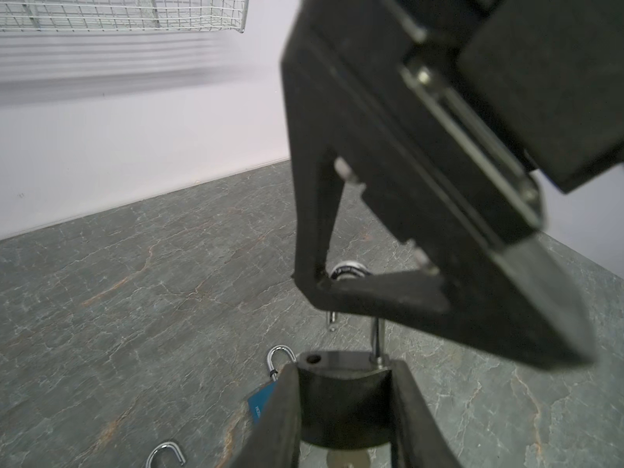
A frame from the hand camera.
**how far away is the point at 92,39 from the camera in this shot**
In camera coordinates, the point at 92,39 has a depth of 422 mm.

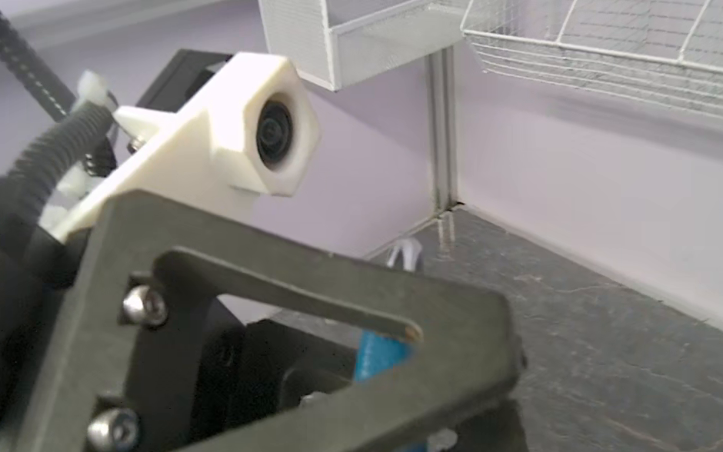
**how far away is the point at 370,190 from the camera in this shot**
In camera coordinates, the point at 370,190 has a depth of 843 mm.

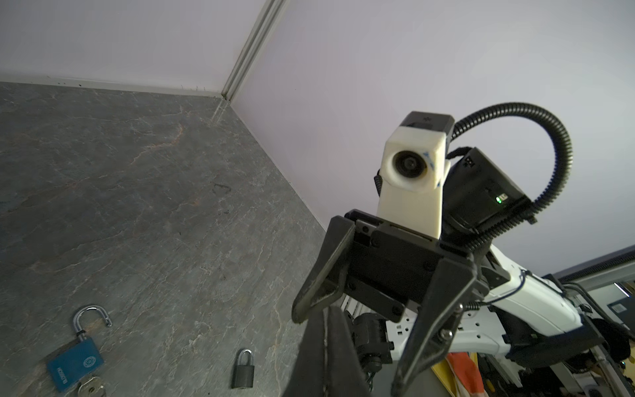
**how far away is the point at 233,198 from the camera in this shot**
In camera coordinates, the point at 233,198 has a depth of 554 mm.

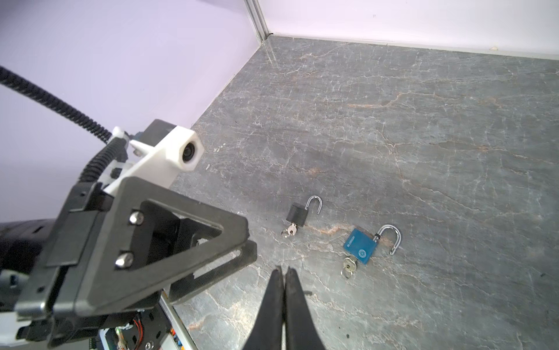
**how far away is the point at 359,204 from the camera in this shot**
In camera coordinates, the point at 359,204 has a depth of 335 mm.

